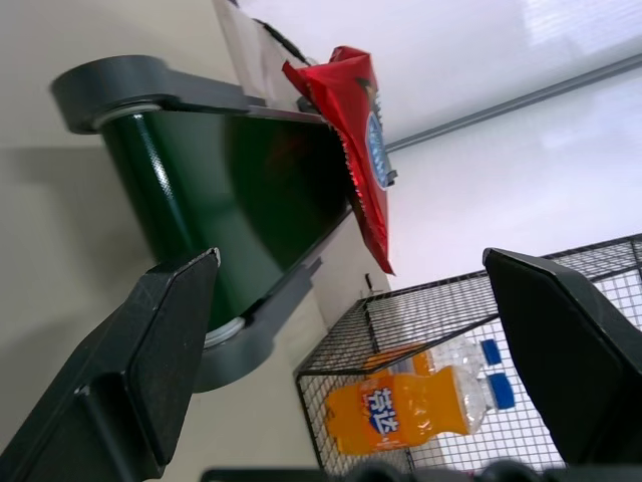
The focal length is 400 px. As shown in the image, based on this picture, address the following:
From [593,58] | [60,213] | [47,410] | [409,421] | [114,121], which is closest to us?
[47,410]

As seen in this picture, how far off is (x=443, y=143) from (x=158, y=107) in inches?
32.31

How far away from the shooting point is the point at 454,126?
2.733ft

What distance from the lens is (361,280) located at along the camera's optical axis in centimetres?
57.5

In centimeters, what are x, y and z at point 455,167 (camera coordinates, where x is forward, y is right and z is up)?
(86.4, 29.7, 16.5)

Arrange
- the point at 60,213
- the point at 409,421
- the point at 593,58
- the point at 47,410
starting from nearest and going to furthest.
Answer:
the point at 47,410 → the point at 60,213 → the point at 409,421 → the point at 593,58

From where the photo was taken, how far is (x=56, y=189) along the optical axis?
176mm

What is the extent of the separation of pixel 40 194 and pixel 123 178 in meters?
0.07

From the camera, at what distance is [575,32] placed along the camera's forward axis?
746 millimetres

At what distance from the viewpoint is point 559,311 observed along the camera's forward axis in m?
0.07

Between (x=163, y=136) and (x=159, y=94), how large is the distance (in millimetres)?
13

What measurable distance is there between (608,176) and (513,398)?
0.68 m

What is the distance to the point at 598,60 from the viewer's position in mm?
752

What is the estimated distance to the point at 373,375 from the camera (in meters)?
0.36

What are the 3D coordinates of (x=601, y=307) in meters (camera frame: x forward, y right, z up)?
(0.070, 0.050, -0.012)

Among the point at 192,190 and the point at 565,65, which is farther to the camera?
the point at 565,65

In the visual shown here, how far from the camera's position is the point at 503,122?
0.83 metres

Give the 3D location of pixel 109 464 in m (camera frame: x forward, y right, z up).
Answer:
(0.060, -0.032, -0.034)

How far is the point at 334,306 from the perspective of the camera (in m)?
0.46

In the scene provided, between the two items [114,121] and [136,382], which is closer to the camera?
[136,382]

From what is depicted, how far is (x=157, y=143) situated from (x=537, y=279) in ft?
0.37

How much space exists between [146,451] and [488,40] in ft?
2.97

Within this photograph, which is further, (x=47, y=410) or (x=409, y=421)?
(x=409, y=421)
